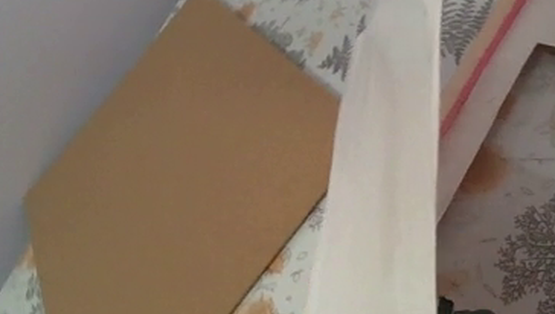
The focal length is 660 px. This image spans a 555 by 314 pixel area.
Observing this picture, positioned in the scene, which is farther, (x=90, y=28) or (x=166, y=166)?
(x=90, y=28)

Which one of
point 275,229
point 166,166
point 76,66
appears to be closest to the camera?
point 275,229

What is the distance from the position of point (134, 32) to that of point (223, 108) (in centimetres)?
29.3

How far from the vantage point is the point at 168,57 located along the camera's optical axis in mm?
716

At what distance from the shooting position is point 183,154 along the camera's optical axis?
23.29 inches

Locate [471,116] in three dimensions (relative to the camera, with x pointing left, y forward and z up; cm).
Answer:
(-11.1, 36.2, 2.3)

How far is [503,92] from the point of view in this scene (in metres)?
0.35

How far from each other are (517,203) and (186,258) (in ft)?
0.89

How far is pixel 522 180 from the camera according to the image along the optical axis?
1.062 feet

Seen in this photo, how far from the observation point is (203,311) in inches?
18.26

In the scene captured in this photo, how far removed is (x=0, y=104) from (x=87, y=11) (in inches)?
5.35

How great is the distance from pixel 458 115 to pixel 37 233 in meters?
0.50

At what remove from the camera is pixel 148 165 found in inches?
24.70

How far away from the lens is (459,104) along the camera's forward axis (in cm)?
36.5

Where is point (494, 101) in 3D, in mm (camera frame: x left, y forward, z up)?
(-122, 354, 31)

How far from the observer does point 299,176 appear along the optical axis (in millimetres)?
459

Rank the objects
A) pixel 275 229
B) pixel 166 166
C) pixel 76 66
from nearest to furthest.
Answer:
pixel 275 229
pixel 166 166
pixel 76 66

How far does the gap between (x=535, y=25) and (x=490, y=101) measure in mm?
52

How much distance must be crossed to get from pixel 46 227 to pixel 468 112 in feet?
1.62

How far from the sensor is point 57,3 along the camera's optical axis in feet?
2.55

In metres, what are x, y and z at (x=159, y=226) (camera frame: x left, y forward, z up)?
(0.091, 0.562, -0.055)

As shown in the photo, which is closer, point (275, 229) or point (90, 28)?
point (275, 229)
